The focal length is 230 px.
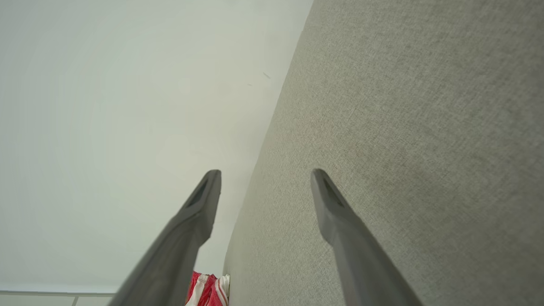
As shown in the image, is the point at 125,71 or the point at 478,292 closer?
the point at 478,292

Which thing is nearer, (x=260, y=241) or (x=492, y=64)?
(x=492, y=64)

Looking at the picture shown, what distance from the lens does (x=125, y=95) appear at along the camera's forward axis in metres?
0.520

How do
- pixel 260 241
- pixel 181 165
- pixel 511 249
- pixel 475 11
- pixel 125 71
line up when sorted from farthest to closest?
pixel 181 165 > pixel 125 71 > pixel 260 241 > pixel 475 11 > pixel 511 249

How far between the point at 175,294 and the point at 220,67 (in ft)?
1.704

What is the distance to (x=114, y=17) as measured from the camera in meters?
0.430

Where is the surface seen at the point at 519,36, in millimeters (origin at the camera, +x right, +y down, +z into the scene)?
(107, -50, 90)

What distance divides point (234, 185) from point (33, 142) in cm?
53.4

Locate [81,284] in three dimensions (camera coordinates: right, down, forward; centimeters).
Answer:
(-79.6, 55.0, 91.8)

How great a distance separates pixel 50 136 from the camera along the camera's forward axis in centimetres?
54.8

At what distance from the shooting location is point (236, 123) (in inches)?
23.87

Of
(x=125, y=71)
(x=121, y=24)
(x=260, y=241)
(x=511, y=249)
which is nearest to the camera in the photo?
(x=511, y=249)

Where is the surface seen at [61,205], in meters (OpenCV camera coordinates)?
(-0.647, 0.163, 0.677)

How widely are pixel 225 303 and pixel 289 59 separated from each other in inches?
21.82

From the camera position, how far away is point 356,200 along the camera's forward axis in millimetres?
166

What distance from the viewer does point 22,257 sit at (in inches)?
30.11

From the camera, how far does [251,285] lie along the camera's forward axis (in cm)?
34.1

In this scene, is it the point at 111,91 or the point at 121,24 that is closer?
the point at 121,24

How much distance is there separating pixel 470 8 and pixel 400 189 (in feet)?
0.337

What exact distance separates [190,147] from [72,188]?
1.249 feet

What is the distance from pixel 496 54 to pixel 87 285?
4.424 ft

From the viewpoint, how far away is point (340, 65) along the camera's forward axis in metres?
0.210

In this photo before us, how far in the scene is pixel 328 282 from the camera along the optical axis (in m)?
0.183
